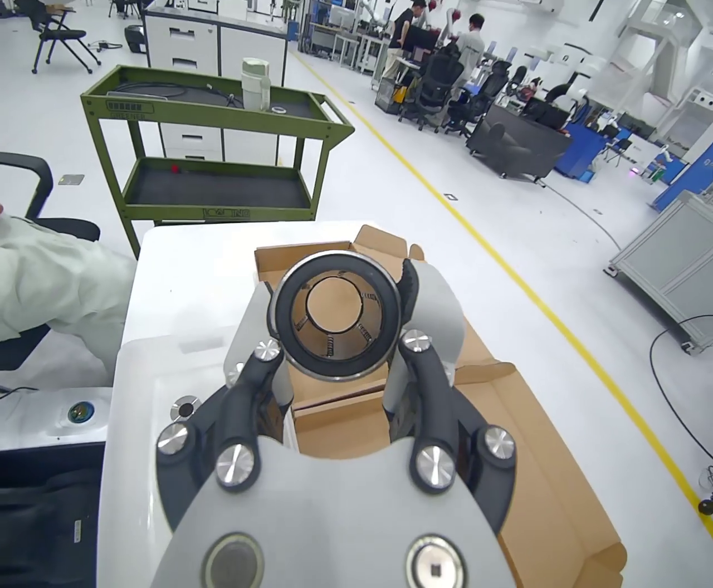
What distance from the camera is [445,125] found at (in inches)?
169.31

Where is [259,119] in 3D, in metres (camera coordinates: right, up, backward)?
(-0.253, 0.467, -0.746)

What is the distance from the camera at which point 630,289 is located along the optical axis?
7.342 ft

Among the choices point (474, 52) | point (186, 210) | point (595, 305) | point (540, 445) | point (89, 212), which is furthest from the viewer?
point (474, 52)

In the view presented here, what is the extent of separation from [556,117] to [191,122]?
4.198m

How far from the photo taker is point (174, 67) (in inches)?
50.91

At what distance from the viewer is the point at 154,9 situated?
1157 millimetres

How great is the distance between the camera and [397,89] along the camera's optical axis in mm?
3926

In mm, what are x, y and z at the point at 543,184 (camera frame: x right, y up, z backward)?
(2860, 1444, -3750)

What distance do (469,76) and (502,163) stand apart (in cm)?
156.5

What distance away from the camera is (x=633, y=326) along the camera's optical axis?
1859 mm

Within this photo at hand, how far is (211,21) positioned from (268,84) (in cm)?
89.1

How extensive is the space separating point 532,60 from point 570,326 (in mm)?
3781

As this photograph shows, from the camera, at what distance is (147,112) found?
0.651 metres

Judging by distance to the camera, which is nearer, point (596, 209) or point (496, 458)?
point (496, 458)

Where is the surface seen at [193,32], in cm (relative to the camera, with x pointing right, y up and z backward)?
(-75.9, 123.1, -121.0)

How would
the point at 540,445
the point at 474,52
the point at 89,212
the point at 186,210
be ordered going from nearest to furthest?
the point at 540,445
the point at 186,210
the point at 89,212
the point at 474,52

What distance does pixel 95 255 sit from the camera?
49.4cm

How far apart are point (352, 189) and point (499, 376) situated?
74.33 inches

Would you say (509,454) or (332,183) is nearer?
(509,454)

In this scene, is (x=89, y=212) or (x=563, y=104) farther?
(x=563, y=104)

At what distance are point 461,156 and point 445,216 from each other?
6.355ft

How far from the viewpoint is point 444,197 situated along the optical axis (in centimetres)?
248.0
